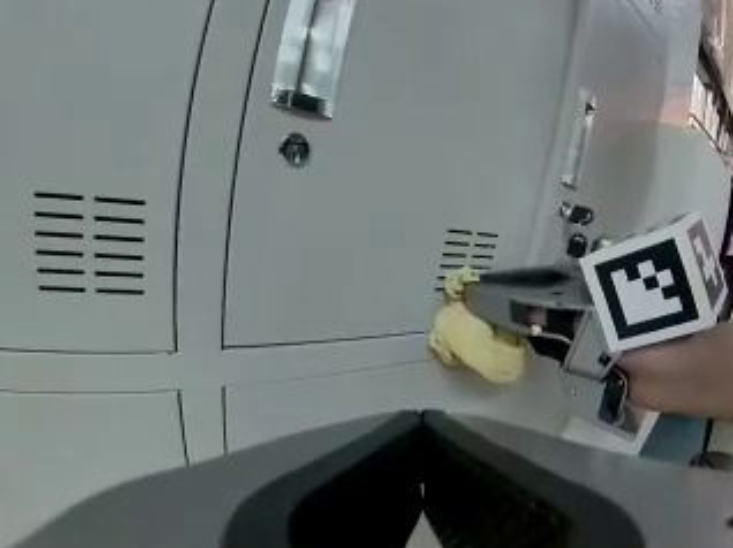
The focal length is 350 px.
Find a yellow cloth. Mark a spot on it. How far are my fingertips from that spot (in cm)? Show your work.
Where the fingertips would meet: at (434, 408), depth ~ 11.0 cm
Yellow cloth: at (464, 341), depth ~ 29.6 cm
Ahead = object depth - fingertip depth = 29.6 - 11.0 = 18.6 cm
Right of the fingertips ~ 3.9 cm
Down from the fingertips ~ 2.8 cm
Total distance = sqrt(ahead**2 + right**2 + down**2) = sqrt(18.6**2 + 3.9**2 + 2.8**2) = 19.2 cm
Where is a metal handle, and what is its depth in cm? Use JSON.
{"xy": [577, 148], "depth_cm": 36.0}
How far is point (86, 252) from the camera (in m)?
0.160
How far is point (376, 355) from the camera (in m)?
0.297
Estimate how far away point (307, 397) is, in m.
0.270
